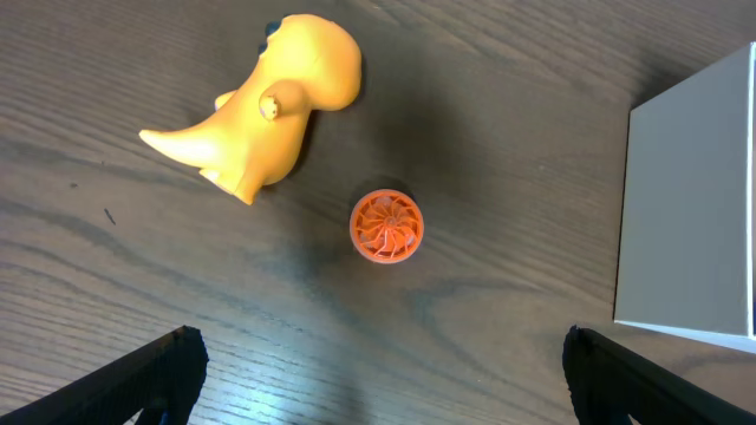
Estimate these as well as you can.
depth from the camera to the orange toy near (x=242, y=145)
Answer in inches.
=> 8.9 inches, roughly.
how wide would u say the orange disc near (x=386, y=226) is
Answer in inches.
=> 1.9 inches or so.
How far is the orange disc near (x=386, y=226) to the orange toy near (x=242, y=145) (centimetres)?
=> It comes to 10.4 centimetres.
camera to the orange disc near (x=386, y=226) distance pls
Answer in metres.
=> Roughly 0.260 metres from the viewpoint.
